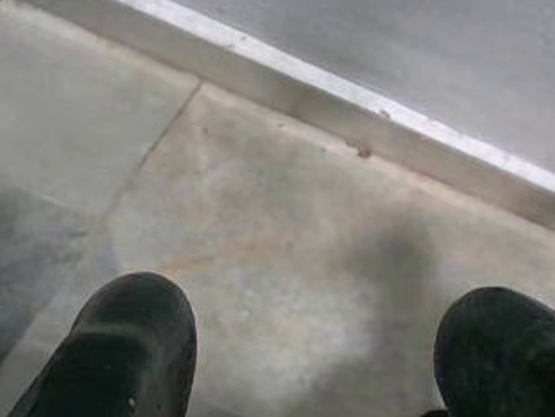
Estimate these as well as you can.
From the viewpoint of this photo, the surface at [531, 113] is 56 centimetres away.
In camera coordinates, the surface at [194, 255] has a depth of 66 centimetres.
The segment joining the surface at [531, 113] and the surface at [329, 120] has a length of 19 centimetres.
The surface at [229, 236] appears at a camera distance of 67 centimetres.
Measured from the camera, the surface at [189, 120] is 68 centimetres away.
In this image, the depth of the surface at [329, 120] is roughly 68 centimetres.
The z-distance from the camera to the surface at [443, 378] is 10 centimetres.
